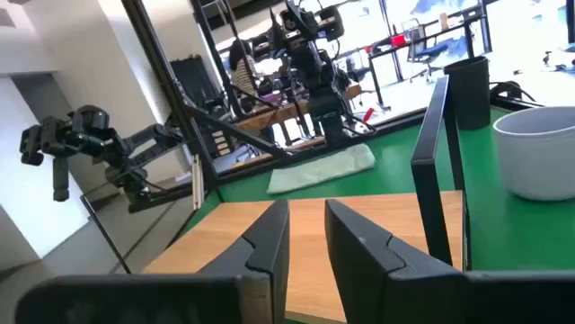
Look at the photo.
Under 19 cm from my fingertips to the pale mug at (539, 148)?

No.

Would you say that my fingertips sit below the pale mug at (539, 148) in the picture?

Yes.

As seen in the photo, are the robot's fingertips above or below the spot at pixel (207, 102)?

Below.

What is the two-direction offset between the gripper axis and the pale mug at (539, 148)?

Right: 26.8 cm, down: 4.1 cm.

